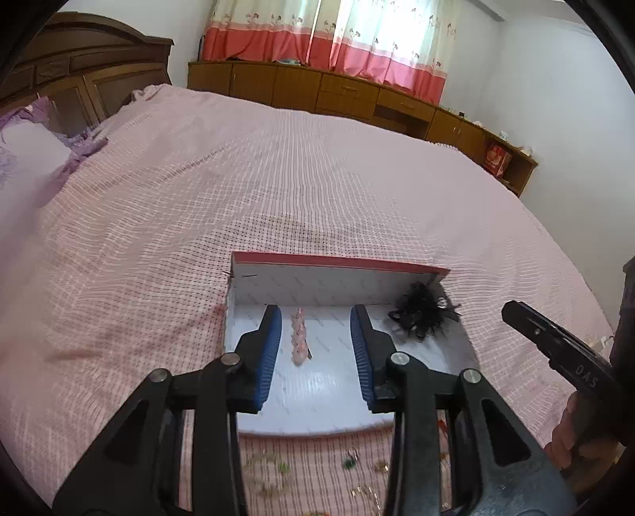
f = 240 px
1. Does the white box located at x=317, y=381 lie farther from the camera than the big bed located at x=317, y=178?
No.
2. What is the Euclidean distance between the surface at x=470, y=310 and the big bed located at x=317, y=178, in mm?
405
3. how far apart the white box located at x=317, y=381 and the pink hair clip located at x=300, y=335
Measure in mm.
56
